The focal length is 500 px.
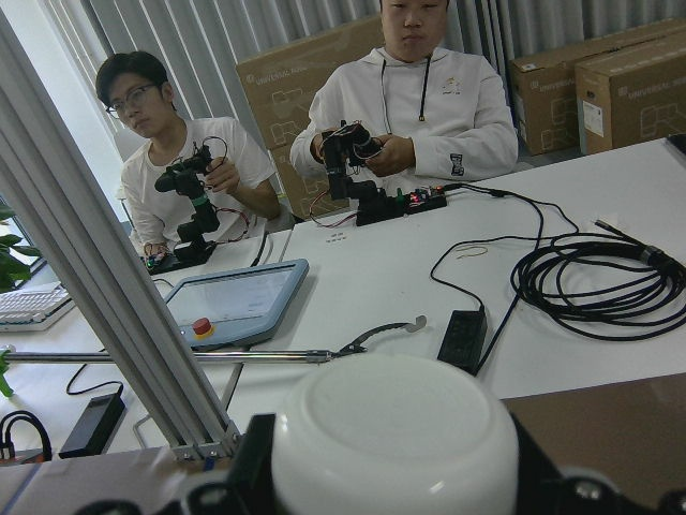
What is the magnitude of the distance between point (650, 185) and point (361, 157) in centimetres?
57.3

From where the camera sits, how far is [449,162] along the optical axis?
1241mm

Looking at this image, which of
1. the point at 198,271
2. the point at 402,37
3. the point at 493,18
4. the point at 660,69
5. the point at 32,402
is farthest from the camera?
the point at 493,18

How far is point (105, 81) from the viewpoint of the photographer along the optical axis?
4.160 ft

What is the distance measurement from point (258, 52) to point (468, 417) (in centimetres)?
332.2

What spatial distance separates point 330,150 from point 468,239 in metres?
0.374

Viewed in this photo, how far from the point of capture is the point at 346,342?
0.751m

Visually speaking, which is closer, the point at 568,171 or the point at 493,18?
the point at 568,171

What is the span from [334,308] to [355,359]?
2.296 feet

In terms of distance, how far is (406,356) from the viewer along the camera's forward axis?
0.462ft

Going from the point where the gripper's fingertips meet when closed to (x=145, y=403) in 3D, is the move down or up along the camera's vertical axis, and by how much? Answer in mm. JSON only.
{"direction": "down", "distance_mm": 85}

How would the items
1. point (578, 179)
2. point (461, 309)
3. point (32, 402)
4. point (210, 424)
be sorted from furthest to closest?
point (578, 179) → point (32, 402) → point (461, 309) → point (210, 424)

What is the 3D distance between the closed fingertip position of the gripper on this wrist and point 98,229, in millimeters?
321

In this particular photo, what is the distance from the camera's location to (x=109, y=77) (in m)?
1.264

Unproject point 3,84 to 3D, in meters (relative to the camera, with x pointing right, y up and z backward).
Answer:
(-0.233, 0.118, -0.337)

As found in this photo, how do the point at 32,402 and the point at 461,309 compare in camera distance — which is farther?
the point at 32,402

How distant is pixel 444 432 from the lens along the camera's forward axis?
11.3 cm

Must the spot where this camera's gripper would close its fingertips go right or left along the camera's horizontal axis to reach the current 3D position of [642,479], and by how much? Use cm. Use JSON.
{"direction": "right", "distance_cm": 21.9}

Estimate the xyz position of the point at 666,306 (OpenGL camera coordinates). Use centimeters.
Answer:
(40.5, -6.2, -62.7)

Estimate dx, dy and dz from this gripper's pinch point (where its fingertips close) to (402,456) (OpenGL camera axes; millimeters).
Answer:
(0, 15, 54)

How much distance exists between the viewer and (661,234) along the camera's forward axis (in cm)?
75.3

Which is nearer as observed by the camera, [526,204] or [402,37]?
[526,204]

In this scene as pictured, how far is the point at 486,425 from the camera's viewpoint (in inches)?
4.56

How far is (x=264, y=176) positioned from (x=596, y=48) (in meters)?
2.173

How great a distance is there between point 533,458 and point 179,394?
1.372 feet

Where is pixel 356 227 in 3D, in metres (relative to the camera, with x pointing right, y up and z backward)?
(0.024, 0.064, -1.074)

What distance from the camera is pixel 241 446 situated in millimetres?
133
